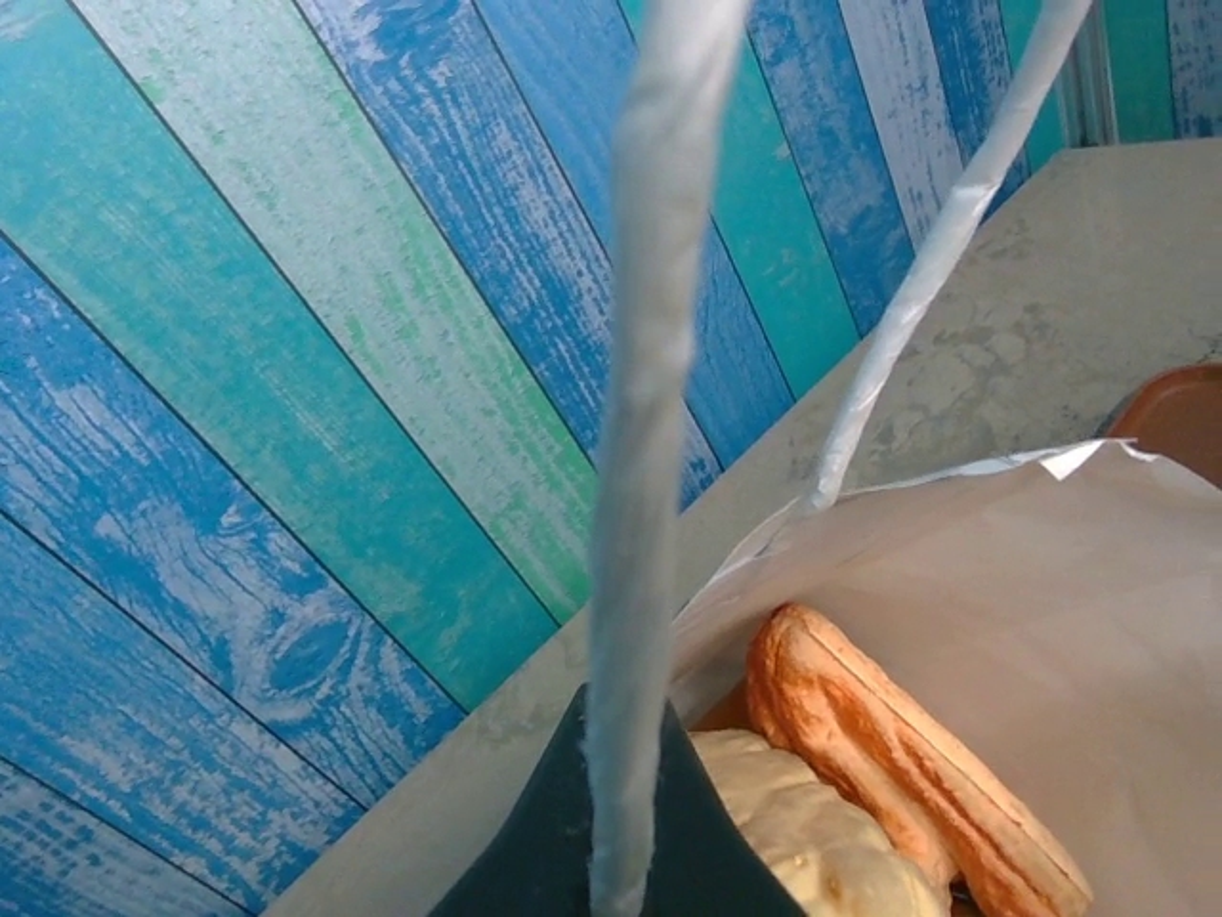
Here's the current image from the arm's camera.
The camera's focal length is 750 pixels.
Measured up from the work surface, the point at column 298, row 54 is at 39.8 cm.
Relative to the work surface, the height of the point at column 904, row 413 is 0.0 cm.
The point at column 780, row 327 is 5.6 cm above the work surface.
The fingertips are 29.7 cm off the work surface.
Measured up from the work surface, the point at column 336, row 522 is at 17.1 cm.
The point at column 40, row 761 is 17.3 cm above the work surface.
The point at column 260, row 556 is 18.6 cm above the work surface.
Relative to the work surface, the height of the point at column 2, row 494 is 30.0 cm.
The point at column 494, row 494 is 11.2 cm above the work surface.
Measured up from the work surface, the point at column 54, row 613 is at 23.5 cm.
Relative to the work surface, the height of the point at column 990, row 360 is 0.0 cm.
